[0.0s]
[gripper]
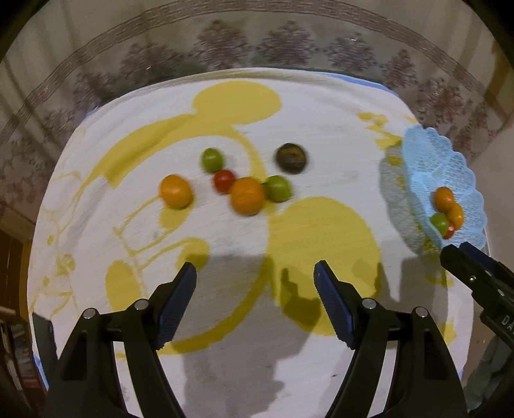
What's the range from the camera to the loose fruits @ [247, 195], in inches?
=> 7.7
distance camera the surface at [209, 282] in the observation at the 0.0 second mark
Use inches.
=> 7.5
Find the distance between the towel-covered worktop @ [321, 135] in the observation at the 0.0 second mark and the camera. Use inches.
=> 10.2
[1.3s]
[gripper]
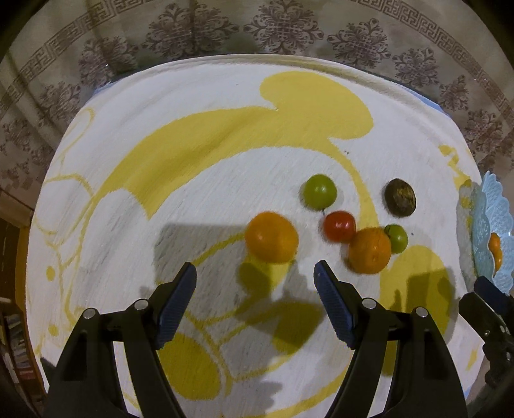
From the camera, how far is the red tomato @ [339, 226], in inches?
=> 5.8
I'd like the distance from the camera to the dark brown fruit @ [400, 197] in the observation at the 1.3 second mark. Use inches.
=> 6.2
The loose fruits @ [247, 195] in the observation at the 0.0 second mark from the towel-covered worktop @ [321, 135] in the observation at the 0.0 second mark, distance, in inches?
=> 6.0
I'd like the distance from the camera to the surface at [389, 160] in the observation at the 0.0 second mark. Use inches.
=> 9.4
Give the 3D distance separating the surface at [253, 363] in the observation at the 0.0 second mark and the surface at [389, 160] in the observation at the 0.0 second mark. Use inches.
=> 12.5
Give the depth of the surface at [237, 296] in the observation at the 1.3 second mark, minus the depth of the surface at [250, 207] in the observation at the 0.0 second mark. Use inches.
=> -2.1
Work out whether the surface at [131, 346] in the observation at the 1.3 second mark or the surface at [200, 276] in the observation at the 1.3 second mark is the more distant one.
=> surface at [200, 276] in the observation at the 1.3 second mark
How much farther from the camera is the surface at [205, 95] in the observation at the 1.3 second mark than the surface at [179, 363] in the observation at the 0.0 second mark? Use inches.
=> 2.0
